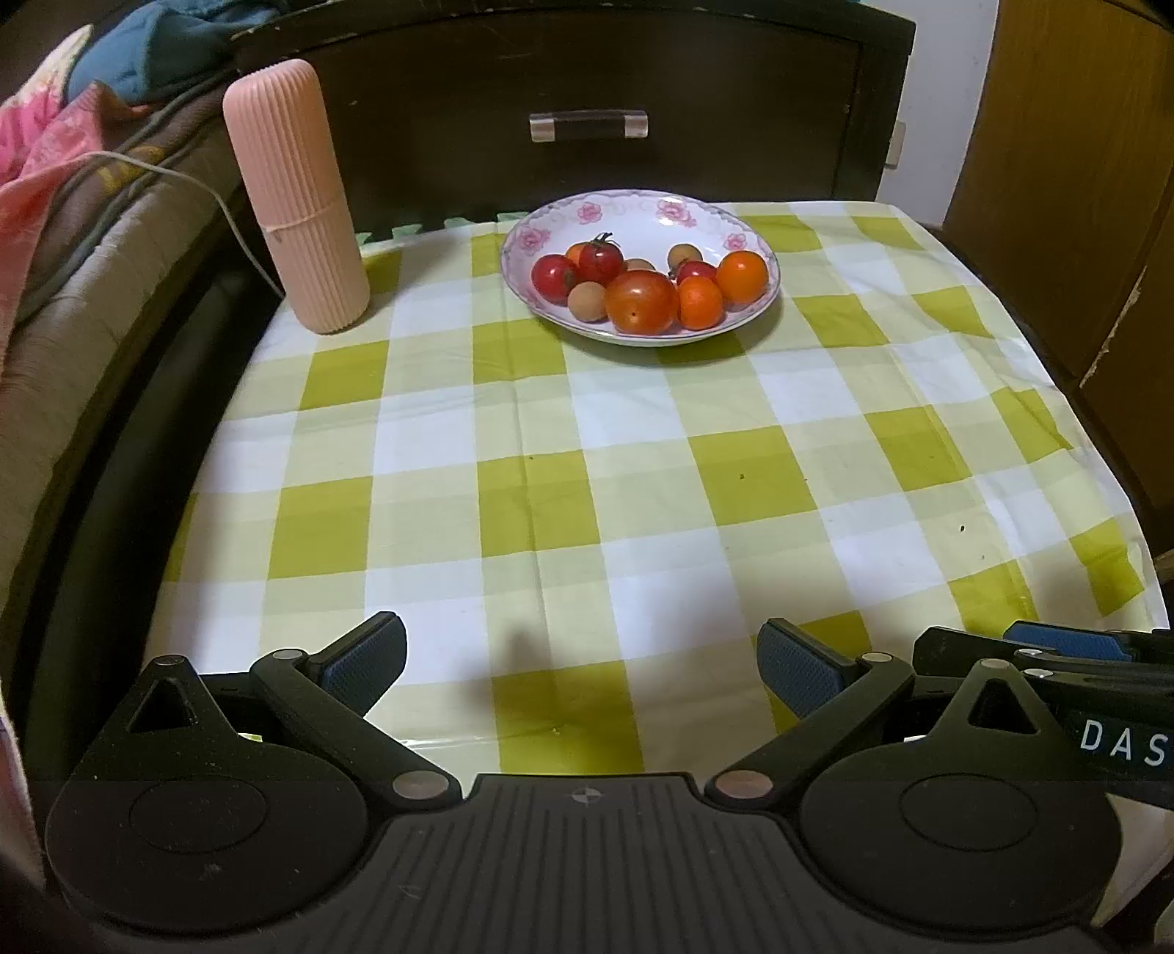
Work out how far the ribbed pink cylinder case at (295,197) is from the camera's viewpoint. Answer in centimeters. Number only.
25.2
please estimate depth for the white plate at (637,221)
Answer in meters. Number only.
0.388
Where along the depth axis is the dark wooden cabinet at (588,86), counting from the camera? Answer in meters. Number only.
0.338
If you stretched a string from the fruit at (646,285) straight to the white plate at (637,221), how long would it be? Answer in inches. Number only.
5.1
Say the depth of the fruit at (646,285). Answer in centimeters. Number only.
29.6
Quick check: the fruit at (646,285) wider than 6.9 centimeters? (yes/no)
No
